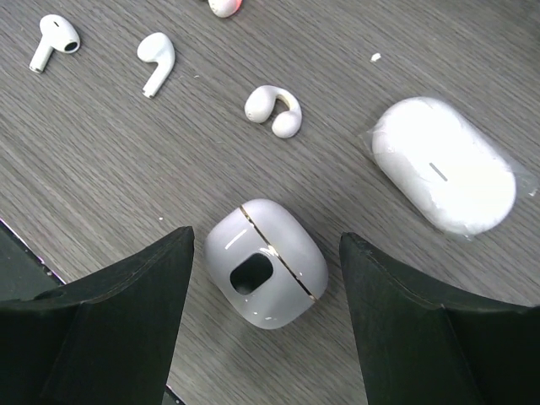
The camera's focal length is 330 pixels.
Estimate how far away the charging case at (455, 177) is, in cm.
13.6
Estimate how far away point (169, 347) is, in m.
0.117
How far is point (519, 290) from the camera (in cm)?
14.9
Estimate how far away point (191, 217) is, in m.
0.163
